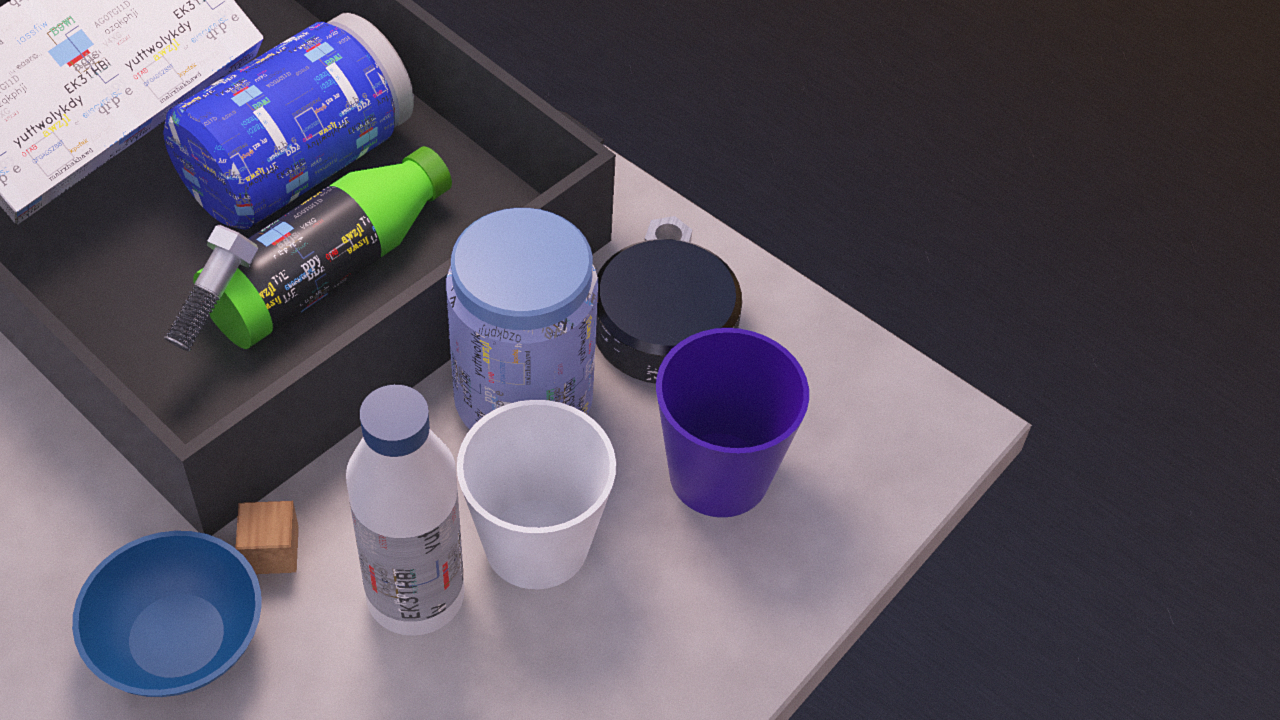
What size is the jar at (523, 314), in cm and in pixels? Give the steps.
Physical span: about 9.9 cm
Edge pixels: (516, 208), (529, 399)
Apparent span = sqrt((529 - 516)^2 + (399 - 208)^2) = 191 px
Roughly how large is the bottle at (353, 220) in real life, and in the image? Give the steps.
Physical span: about 16.3 cm
Edge pixels: (211, 318), (442, 160)
Apparent span = sqrt((442 - 211)^2 + (318 - 160)^2) = 280 px
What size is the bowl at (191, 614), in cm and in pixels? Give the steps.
Physical span: about 8.9 cm
Edge pixels: (73, 614), (259, 614)
Apparent span = 259 - 73 = 186 px
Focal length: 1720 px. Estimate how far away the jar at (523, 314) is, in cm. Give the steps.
Depth = focal length * physical span / apparent span = 1720 * 9.9 / 191 = 89.2 cm
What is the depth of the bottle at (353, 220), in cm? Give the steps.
Depth = focal length * physical span / apparent span = 1720 * 16.3 / 280 = 100.1 cm
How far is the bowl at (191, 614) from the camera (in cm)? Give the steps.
Depth = focal length * physical span / apparent span = 1720 * 8.9 / 186 = 82.3 cm
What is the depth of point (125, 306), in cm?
98.3
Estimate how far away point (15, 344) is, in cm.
96.3
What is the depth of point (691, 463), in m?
0.875
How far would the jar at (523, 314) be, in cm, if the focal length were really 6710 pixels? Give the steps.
Depth = focal length * physical span / apparent span = 6710 * 9.9 / 191 = 347.8 cm
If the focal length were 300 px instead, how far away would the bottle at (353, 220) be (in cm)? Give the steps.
Depth = focal length * physical span / apparent span = 300 * 16.3 / 280 = 17.5 cm
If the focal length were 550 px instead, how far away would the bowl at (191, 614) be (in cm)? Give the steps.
Depth = focal length * physical span / apparent span = 550 * 8.9 / 186 = 26.3 cm
